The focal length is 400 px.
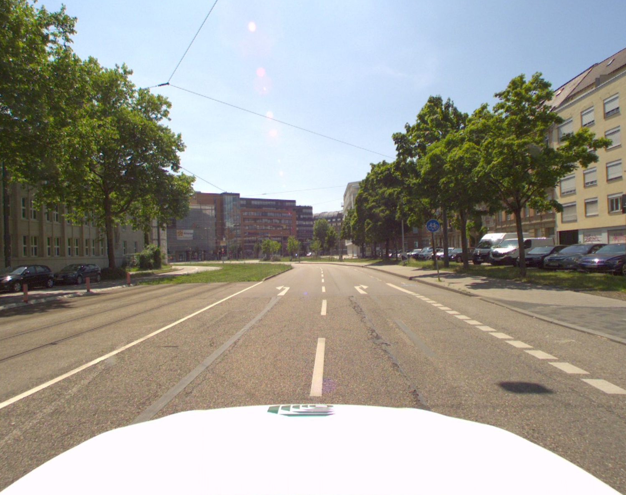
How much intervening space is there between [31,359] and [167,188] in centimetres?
3013

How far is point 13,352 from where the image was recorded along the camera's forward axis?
6.41m

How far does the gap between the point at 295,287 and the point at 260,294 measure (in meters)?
3.49

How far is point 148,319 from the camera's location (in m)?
9.47

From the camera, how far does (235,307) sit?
11.4 meters

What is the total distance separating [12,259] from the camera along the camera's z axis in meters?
33.9

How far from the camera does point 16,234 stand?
114 ft

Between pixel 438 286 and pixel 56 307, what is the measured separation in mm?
14657

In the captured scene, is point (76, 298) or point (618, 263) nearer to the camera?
point (76, 298)

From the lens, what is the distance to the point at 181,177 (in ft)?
124

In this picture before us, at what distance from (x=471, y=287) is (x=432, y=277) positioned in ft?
21.7

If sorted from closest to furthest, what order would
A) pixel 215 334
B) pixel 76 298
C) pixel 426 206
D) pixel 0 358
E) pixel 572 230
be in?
1. pixel 0 358
2. pixel 215 334
3. pixel 76 298
4. pixel 426 206
5. pixel 572 230

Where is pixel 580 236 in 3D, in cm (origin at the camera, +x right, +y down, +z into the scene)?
(2605, -106, 4089)

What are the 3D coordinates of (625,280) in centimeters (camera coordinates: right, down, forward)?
(1077, 114, 1450)

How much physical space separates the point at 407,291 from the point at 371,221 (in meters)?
32.9

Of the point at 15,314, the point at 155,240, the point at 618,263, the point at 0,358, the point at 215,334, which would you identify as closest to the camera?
the point at 0,358

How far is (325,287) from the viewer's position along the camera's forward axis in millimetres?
18018

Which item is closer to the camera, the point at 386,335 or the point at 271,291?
the point at 386,335

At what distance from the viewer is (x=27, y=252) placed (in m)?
36.4

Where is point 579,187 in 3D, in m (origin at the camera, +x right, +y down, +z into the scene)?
(25.57, -5.66, 40.33)

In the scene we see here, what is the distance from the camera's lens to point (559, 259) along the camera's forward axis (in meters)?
21.0

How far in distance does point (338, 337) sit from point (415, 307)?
4.46 m

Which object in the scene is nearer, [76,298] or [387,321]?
[387,321]
